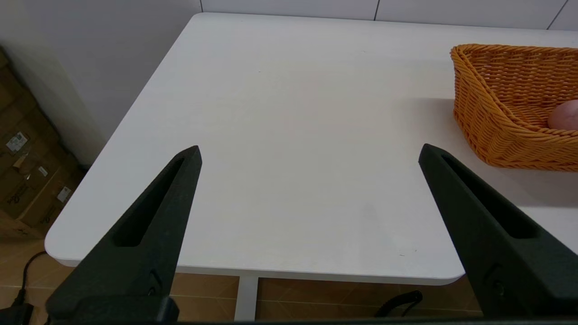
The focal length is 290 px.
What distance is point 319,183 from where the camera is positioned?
0.347m

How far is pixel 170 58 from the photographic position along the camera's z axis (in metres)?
0.523

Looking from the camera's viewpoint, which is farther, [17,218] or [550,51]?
[17,218]

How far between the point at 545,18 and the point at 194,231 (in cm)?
86.2

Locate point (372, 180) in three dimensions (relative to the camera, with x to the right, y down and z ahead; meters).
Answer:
(0.095, 0.017, 0.352)

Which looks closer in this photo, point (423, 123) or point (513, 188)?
point (513, 188)

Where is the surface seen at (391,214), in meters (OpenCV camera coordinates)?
(0.108, 0.053, 0.321)

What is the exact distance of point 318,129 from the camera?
16.21 inches

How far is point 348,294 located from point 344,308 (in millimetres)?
44

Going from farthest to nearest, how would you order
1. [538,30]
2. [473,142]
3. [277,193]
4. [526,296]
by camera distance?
[538,30] → [473,142] → [277,193] → [526,296]

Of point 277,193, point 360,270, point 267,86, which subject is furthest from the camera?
point 267,86

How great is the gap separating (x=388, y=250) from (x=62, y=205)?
1.232 meters

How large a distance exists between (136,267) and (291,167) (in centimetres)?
29.8

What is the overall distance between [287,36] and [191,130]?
327 millimetres

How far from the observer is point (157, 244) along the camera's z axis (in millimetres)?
75

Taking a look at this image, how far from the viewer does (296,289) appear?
0.889 meters

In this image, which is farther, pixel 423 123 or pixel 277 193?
pixel 423 123

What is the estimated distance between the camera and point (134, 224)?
80 millimetres

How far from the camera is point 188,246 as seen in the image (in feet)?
0.935

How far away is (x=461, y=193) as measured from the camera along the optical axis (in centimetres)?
9.3

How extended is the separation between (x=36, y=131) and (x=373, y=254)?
3.661 ft

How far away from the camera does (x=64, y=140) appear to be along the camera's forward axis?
102.9cm

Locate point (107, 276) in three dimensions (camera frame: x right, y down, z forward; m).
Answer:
(-0.041, 0.024, 0.063)
